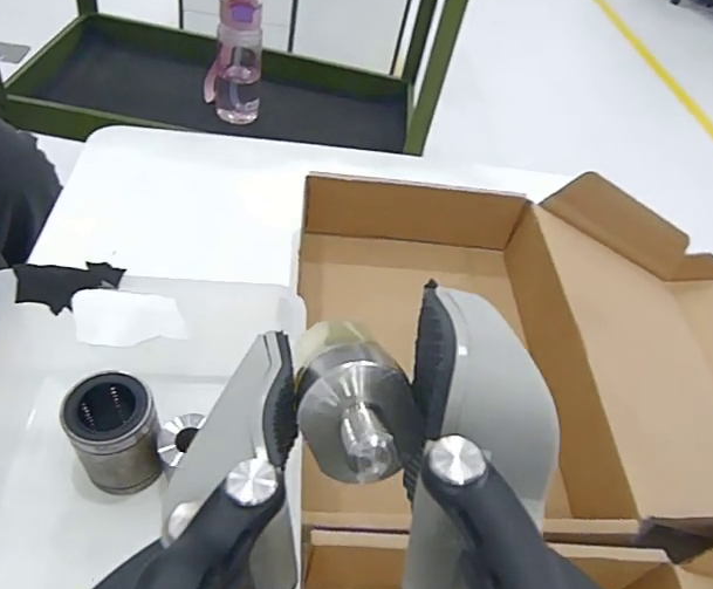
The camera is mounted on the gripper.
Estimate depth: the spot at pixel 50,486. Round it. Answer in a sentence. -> That's 36cm.
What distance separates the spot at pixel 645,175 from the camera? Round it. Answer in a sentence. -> The camera is 194cm from the spot at pixel 645,175.
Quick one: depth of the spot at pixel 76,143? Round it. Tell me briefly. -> About 96cm.
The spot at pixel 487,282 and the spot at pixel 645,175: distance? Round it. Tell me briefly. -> Approximately 171cm.
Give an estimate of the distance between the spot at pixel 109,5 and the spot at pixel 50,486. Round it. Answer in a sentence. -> I get 230cm.
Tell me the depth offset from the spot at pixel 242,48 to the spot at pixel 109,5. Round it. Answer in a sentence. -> My estimate is 123cm.
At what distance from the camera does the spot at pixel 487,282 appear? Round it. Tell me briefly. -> Maybe 54cm.
